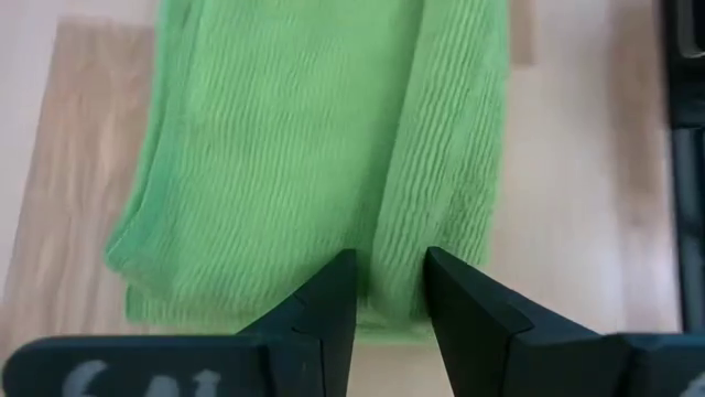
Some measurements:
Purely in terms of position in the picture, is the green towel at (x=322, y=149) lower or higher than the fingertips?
Higher.
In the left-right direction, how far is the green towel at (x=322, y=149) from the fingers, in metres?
Left: 0.021 m.
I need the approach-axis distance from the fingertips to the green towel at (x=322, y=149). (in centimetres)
About 1.9 cm.
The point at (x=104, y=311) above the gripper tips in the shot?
No.
